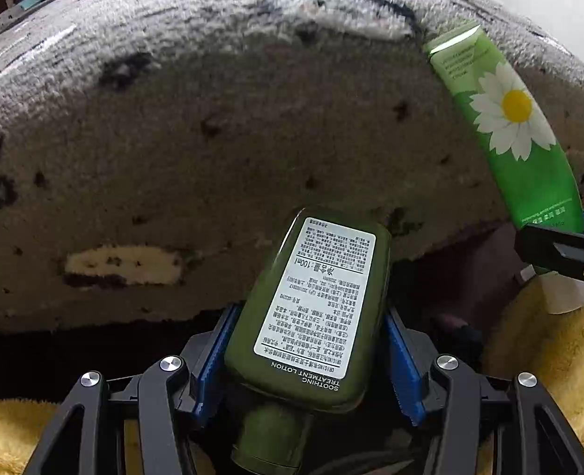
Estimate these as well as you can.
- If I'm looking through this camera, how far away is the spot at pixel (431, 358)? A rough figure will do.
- 8cm
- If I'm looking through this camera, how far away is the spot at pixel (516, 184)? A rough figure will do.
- 11cm
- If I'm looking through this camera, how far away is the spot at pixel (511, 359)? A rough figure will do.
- 26cm
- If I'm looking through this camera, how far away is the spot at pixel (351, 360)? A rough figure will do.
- 8cm
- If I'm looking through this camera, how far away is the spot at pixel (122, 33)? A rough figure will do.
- 12cm
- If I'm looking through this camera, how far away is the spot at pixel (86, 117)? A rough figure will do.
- 11cm
